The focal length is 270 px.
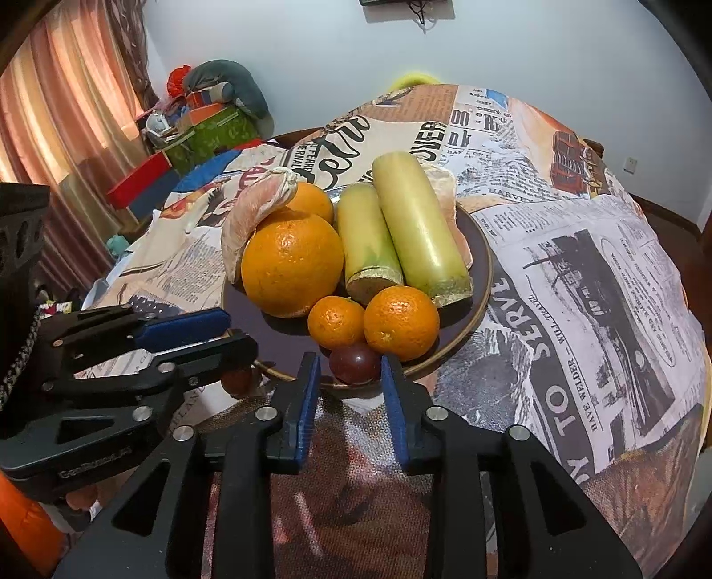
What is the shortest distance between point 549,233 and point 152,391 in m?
0.269

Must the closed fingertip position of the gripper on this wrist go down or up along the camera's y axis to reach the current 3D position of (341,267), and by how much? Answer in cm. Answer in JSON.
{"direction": "up", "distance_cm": 5.2}

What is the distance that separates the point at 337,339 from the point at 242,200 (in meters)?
0.108

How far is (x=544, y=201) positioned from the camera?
0.209 meters

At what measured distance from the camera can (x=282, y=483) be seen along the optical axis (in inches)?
4.31

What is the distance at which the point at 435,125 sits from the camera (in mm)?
360

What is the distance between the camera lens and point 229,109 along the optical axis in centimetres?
122.1

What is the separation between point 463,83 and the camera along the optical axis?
92.7 cm

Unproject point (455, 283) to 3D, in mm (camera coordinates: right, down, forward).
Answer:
(55, -6, 134)

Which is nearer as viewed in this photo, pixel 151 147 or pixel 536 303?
pixel 536 303

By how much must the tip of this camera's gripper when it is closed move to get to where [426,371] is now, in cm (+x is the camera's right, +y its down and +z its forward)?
(4.0, 0.3, 0.7)

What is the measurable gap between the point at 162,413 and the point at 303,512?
78 mm

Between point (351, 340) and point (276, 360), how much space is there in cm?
4.6

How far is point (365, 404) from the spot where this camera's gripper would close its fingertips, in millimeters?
20

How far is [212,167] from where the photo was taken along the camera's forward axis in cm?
86.1

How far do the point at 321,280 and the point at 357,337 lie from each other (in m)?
0.036

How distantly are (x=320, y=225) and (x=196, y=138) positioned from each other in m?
1.499

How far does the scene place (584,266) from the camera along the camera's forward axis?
15.2 centimetres

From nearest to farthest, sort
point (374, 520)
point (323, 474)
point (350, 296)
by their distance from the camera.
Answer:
point (374, 520) → point (323, 474) → point (350, 296)

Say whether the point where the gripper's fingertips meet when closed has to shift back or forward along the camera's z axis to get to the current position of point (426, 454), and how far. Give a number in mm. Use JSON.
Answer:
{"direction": "back", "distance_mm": 64}

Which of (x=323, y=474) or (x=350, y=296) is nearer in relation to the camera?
(x=323, y=474)

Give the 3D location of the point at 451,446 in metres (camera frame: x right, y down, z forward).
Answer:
(0.028, 0.041, 0.062)

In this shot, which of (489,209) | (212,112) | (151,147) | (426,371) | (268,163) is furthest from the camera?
(151,147)

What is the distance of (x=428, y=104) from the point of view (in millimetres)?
398

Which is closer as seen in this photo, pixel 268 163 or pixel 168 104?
pixel 268 163

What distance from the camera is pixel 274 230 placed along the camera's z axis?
147mm

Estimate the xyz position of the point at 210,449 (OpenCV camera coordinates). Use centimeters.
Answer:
(-4.0, 4.4, 6.4)
